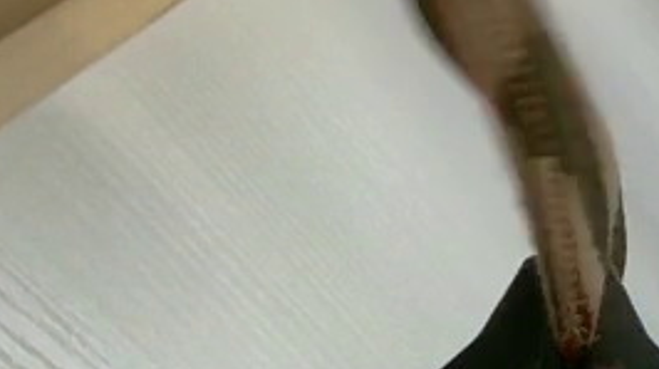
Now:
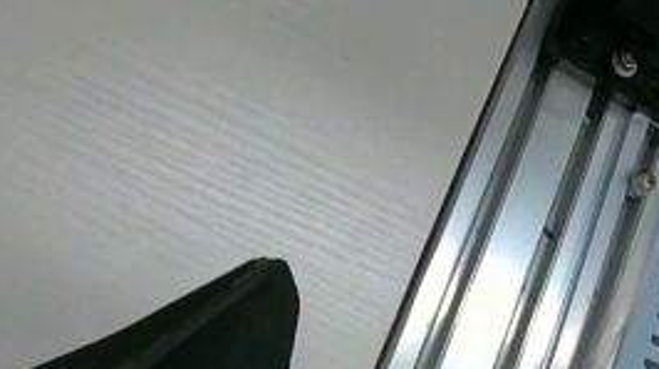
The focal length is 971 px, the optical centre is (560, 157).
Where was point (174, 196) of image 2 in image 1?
out of view
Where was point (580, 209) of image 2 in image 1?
out of view
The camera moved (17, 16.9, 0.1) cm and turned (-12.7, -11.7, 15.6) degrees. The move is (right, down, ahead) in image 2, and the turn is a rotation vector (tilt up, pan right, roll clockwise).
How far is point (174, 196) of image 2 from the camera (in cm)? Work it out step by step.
Same point in image 1: out of view, so can't triangulate
Depth ≈ 32.4 cm
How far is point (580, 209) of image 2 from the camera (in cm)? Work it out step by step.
Same point in image 1: out of view, so can't triangulate
Depth ≈ 40.6 cm
